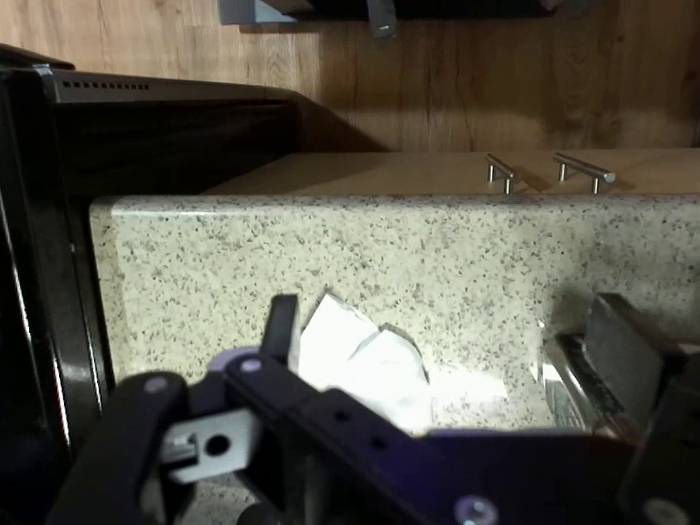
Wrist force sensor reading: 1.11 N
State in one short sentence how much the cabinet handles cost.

The photo can't show what the cabinet handles cost, so I can't tell.

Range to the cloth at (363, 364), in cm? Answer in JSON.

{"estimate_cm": 42.0}

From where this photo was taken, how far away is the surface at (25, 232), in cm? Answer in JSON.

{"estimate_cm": 36.6}

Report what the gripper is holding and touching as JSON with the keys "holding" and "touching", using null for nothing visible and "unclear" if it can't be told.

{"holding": null, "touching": "unclear"}

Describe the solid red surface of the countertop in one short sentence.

The countertop isn't solid red; it is a pale cream color with dark speckles.

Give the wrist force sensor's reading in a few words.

1.11 N

